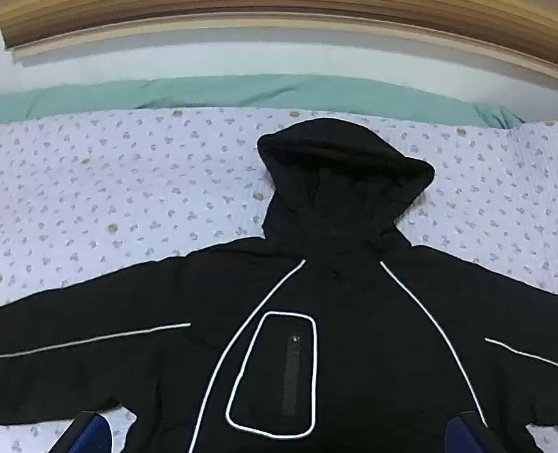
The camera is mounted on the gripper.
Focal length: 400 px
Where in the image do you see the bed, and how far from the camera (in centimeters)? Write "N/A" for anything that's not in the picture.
(29, 216), 65.1 cm
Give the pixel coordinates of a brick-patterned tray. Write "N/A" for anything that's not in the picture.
N/A
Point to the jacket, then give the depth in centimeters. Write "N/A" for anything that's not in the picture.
(309, 411), 44.4 cm
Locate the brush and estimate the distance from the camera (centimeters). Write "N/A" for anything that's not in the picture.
N/A
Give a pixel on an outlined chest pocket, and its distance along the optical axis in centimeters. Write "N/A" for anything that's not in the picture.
(278, 373), 47.8 cm
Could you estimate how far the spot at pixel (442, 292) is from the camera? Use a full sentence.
The z-distance from the camera to the spot at pixel (442, 292) is 55.0 cm.
